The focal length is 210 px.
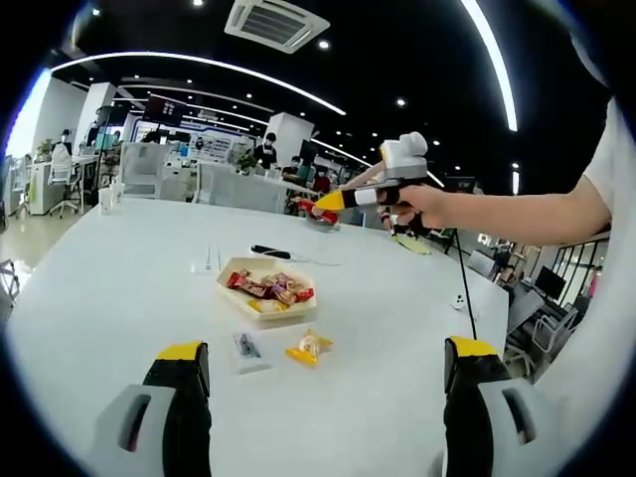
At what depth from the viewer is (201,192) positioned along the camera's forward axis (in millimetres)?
1697

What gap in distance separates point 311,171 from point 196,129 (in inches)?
173.82

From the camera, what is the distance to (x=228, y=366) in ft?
0.750

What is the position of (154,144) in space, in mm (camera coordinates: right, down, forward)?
(-1549, -919, 1302)

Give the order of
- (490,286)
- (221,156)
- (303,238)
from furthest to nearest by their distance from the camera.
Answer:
1. (221,156)
2. (490,286)
3. (303,238)

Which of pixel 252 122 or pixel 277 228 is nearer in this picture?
pixel 277 228

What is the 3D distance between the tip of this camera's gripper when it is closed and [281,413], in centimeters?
17.2

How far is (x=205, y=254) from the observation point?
1.575 ft

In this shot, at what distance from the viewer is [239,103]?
15.350 ft

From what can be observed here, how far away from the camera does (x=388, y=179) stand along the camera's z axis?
0.309 m

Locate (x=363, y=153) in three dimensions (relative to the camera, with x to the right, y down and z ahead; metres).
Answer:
(1.108, -2.509, 5.360)

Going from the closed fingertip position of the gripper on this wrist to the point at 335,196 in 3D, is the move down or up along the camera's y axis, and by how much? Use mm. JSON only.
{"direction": "up", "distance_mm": 123}

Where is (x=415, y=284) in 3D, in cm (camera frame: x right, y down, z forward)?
(36.1, 15.6, 75.5)

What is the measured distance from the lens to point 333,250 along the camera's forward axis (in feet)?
2.712

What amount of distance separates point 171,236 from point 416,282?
2.883 feet

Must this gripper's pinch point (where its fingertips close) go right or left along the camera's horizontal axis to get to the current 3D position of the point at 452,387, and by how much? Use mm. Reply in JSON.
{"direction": "right", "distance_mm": 60}

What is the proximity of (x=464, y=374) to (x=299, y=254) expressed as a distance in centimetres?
63.7

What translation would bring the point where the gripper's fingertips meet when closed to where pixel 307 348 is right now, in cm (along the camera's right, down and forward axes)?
(-2.1, 10.8, 17.0)

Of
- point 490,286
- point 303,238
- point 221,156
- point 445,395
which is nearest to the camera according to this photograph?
point 445,395

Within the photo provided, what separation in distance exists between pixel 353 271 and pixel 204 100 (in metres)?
6.617

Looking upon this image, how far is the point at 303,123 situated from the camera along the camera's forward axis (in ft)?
16.614

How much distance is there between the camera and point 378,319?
1.502ft

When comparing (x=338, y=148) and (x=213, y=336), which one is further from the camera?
(x=338, y=148)

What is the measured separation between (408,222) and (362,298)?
280mm

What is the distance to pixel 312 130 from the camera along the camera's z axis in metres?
5.256

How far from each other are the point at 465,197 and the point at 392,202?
0.119 meters

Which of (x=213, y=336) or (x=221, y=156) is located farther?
(x=221, y=156)
